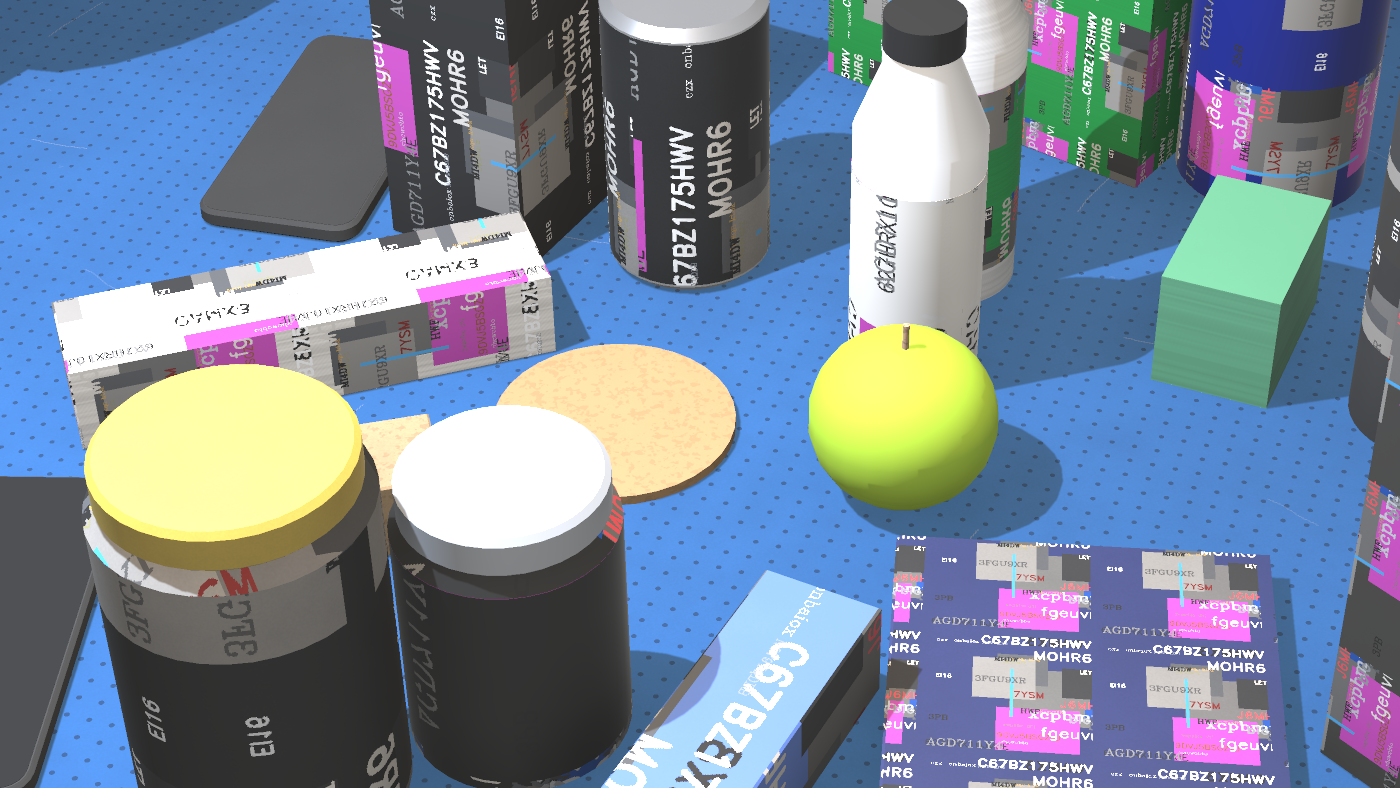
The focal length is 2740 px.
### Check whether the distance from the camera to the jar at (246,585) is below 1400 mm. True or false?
True

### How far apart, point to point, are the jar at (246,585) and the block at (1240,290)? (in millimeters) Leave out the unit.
415

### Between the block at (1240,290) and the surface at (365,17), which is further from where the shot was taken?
surface at (365,17)

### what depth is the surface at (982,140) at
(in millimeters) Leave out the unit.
988

